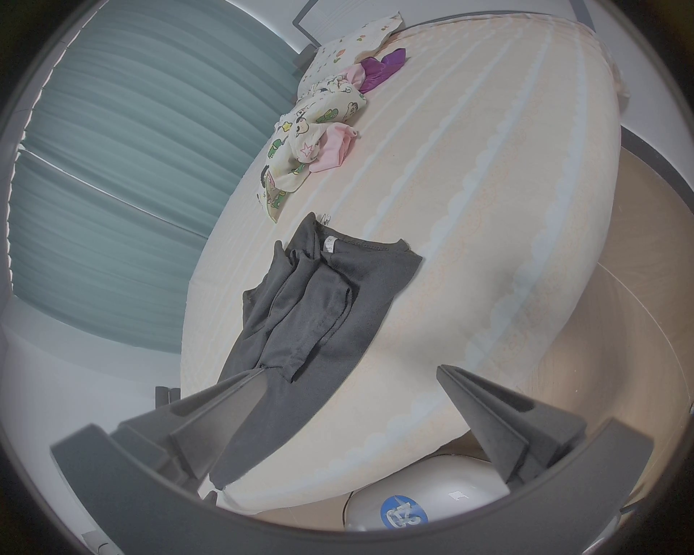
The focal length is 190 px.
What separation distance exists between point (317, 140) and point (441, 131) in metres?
0.204

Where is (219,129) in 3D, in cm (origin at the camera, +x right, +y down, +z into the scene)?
(-94.9, -111.3, 99.8)

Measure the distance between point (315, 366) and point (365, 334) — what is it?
0.217 ft

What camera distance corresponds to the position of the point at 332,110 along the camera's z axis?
0.264 meters

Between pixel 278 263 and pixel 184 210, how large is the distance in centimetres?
162.8

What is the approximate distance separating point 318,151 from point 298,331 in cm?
31.0

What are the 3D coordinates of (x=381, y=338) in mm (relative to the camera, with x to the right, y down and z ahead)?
(30, 51, 152)

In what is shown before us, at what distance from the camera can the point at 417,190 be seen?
17.6cm

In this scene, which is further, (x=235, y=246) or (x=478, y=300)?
(x=235, y=246)

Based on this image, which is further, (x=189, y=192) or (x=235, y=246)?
(x=189, y=192)

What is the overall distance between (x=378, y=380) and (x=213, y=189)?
69.13 inches

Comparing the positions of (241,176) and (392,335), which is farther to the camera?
(241,176)

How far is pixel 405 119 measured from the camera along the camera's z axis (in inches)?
8.87

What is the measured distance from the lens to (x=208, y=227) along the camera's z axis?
4.554ft

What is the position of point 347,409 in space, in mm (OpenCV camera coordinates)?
(1, 120, 149)

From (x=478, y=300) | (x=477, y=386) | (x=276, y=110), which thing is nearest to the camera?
(x=477, y=386)

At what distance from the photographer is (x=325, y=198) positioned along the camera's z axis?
278 mm

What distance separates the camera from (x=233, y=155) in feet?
3.863

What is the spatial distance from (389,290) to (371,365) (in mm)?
66

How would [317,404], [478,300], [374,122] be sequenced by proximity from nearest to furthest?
[478,300] < [317,404] < [374,122]

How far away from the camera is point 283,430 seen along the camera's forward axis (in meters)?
0.179

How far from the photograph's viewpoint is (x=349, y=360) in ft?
0.513

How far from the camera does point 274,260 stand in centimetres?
28.6
